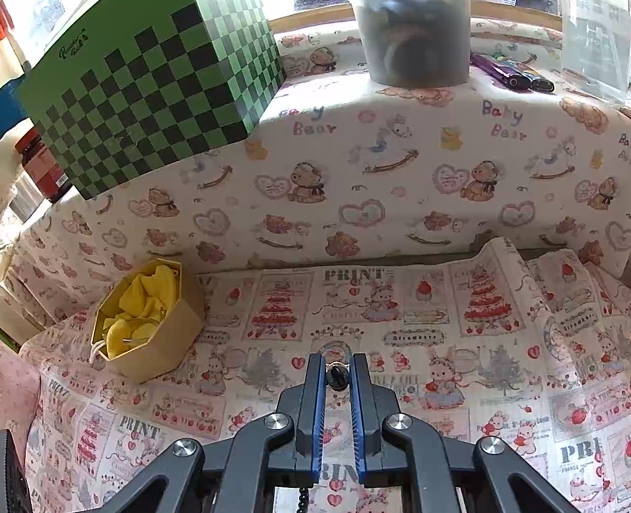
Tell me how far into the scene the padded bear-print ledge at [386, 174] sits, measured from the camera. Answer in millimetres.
208 millimetres, roughly.
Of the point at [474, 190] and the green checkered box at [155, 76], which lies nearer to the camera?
The green checkered box at [155, 76].
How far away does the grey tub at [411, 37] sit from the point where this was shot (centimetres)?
Close to 14.9 centimetres.
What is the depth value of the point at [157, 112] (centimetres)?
It's 15.5 centimetres away.
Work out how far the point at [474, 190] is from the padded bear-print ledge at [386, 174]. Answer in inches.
~2.8 inches
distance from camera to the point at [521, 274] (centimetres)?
The depth is 18.4 centimetres.
